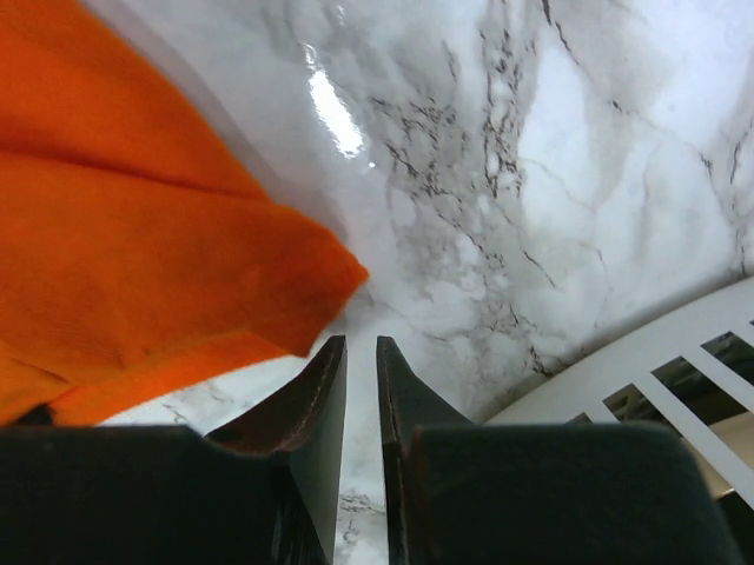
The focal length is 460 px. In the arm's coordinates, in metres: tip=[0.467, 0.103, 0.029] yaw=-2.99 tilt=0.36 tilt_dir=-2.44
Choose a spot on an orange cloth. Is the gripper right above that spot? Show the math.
Orange cloth: pixel (156, 276)
Spot straight below the gripper: (352, 324)
Offset right in the image ≈ -0.052 m
Offset up in the image ≈ 0.035 m
Image right, in the arm's axes = (cos(yaw), sin(yaw)) = (cos(-2.99), sin(-2.99)) = (-0.989, -0.151)
Image up, in the arm's axes = (-sin(yaw), cos(yaw)) = (0.151, -0.989)
Move = offset right * image right + offset up * image up = -0.052 * (-0.989, -0.151) + 0.035 * (0.151, -0.989) = (0.057, -0.027) m
New position = tip + move = (0.467, 0.103) + (0.057, -0.027) = (0.524, 0.076) m
Distance to move = sqrt(0.057^2 + (-0.027)^2) = 0.063 m
Lined up (within 0.02 m)? 0.063 >= 0.02, so no
